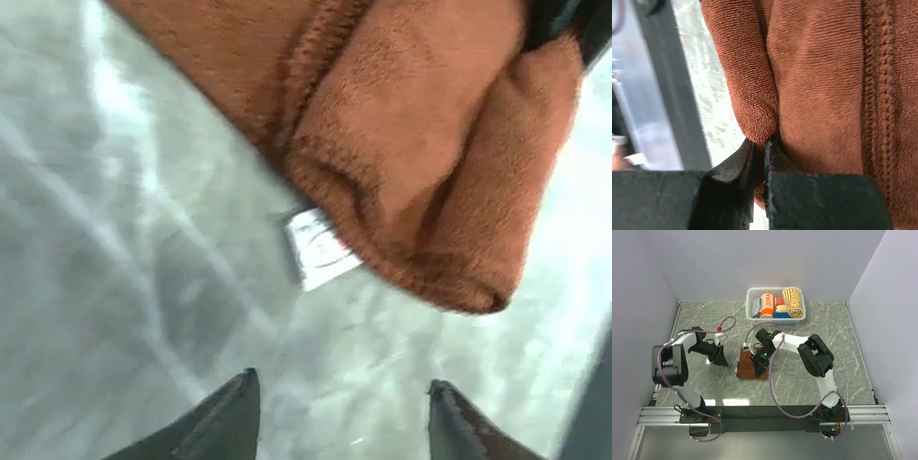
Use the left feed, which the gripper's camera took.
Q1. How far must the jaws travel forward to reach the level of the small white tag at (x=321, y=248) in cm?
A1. 6.8 cm

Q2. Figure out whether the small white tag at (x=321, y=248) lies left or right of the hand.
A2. left

